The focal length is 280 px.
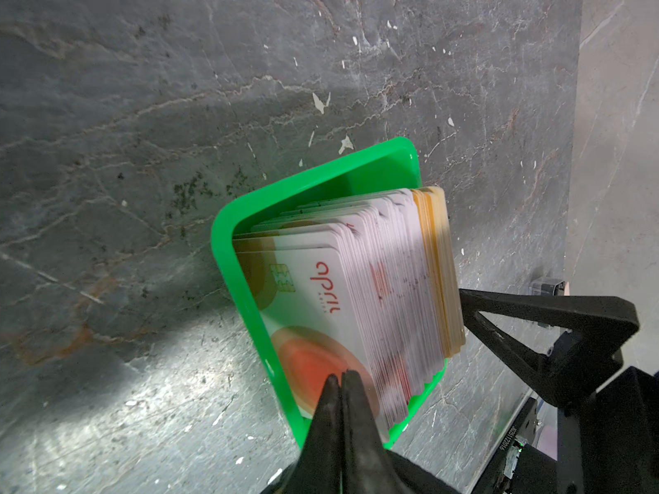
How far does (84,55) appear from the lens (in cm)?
8.6

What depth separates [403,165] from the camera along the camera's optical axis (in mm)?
122

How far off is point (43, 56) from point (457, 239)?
9.97 inches

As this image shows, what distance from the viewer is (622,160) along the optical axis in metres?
0.428

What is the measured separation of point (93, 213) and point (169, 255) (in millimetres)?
25

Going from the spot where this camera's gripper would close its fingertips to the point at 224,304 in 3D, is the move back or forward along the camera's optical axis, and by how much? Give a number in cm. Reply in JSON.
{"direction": "forward", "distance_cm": 2.6}

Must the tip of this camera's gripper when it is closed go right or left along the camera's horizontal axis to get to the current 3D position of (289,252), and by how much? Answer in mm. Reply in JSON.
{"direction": "left", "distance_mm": 18}

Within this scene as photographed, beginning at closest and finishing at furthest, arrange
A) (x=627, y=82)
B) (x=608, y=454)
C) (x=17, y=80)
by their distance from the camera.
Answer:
(x=17, y=80), (x=608, y=454), (x=627, y=82)

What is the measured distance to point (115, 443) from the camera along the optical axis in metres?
0.106

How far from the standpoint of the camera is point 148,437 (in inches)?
4.42

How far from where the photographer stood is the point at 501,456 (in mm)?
354

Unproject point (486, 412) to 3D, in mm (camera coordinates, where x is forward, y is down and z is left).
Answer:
(326, 182, -186)

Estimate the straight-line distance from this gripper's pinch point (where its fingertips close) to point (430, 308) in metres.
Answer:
0.055

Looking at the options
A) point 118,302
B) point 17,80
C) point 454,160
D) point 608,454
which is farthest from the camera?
point 454,160

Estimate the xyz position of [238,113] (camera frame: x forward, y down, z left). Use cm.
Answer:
(11.4, -5.2, 3.7)

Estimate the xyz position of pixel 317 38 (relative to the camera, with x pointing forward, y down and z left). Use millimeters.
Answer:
(131, -95, 6)

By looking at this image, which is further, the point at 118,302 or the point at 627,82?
the point at 627,82

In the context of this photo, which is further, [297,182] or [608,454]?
[608,454]

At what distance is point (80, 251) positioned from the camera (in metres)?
0.092

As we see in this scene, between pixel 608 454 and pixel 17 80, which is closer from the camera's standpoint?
pixel 17 80

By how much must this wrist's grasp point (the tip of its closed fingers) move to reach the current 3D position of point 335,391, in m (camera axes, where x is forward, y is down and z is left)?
(-0.013, -0.007, 0.002)

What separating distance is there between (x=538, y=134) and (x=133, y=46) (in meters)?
0.412

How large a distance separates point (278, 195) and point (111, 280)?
65 mm

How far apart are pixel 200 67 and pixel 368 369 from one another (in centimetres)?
12.3

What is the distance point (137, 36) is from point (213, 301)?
0.303 feet

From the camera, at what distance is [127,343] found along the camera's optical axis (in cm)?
10.4

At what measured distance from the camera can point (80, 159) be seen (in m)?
0.089
